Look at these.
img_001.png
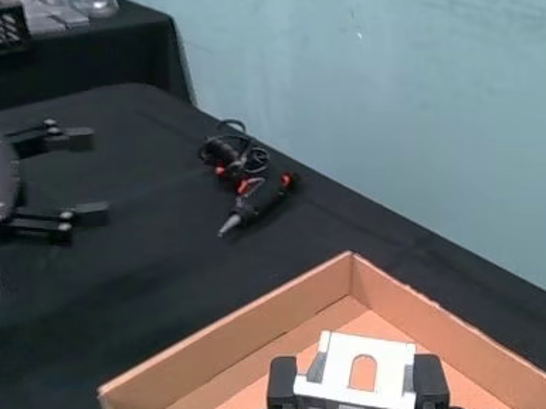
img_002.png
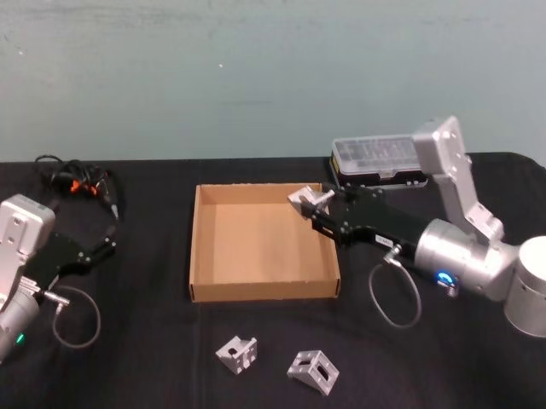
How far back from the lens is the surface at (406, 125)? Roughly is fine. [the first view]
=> About 85 cm.
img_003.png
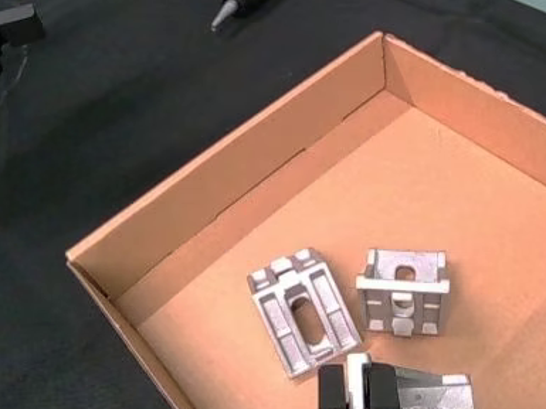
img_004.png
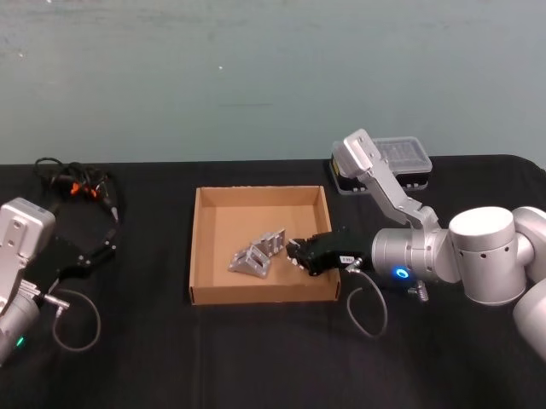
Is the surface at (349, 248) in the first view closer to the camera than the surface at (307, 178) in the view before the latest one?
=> Nope.
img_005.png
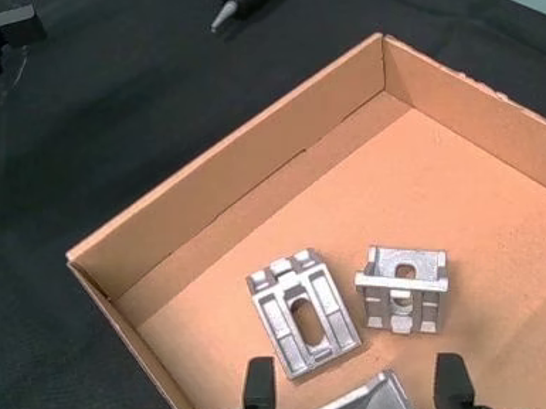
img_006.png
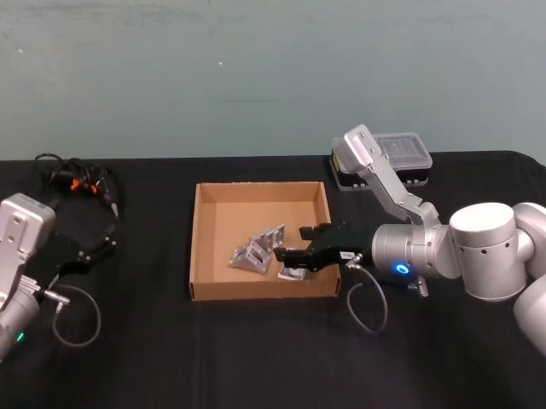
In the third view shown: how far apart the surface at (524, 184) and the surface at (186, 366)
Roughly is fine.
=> About 19 cm.
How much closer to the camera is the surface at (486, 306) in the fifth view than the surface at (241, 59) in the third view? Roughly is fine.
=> 13 cm.
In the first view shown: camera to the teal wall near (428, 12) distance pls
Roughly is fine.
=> About 75 cm.
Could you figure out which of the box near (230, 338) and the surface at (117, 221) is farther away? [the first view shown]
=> The surface at (117, 221).
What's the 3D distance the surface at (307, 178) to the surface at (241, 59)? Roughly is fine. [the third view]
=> About 12 cm.
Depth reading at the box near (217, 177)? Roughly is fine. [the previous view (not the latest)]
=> About 28 cm.
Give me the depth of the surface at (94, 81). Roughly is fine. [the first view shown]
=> About 122 cm.
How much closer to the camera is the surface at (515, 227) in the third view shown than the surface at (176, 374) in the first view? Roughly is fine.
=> 9 cm.
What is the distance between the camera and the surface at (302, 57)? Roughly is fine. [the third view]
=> About 37 cm.
